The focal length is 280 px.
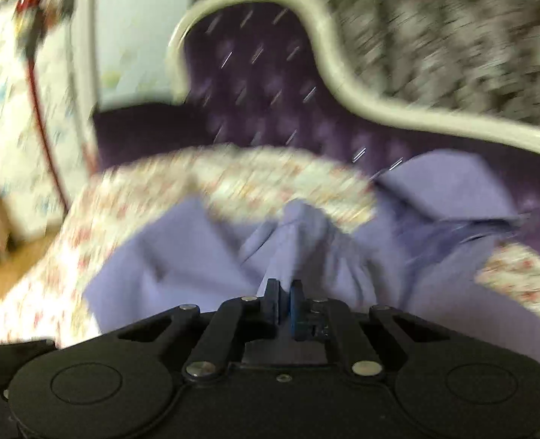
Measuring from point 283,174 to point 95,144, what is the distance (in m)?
0.486

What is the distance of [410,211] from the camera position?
34.8 centimetres

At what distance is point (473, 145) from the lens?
37.5 cm

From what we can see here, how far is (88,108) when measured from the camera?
0.736 meters

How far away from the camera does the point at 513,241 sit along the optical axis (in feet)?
1.037

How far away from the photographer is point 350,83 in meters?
0.541

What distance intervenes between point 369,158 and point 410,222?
24.8cm

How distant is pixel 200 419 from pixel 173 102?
31.32 inches

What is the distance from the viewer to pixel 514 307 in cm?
20.0

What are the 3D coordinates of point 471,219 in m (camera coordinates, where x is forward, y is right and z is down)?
(0.289, 0.253, -0.001)

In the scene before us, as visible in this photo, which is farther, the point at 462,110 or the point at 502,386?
the point at 462,110

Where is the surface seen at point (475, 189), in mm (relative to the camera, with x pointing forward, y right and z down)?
(319, 289, -44)

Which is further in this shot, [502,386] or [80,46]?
[80,46]

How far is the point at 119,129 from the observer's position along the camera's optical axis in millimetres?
614

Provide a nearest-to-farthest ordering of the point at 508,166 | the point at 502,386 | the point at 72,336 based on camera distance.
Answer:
the point at 502,386 → the point at 72,336 → the point at 508,166

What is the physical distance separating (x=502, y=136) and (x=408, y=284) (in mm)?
312

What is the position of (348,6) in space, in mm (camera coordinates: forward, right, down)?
(475, 165, -472)

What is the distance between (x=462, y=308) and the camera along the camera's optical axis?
8.42 inches

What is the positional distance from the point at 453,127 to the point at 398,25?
0.230m

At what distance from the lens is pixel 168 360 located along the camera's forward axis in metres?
0.061

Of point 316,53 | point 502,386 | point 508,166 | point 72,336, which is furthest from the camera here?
point 316,53

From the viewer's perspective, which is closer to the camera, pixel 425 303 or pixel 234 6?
pixel 425 303
